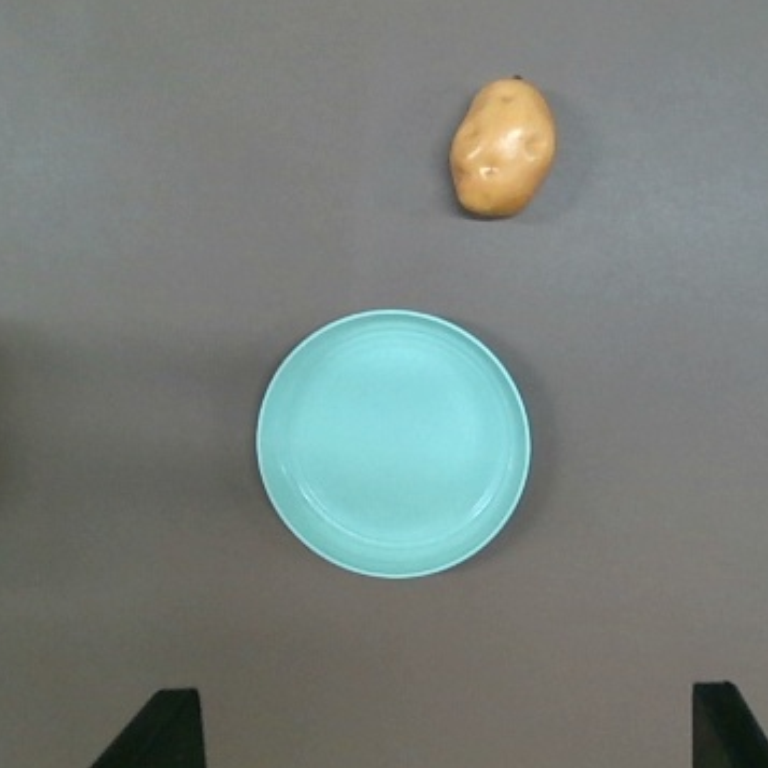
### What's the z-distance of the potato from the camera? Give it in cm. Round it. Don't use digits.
Fifty-four centimetres

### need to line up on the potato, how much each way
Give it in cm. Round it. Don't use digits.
One centimetre right; seventeen centimetres up

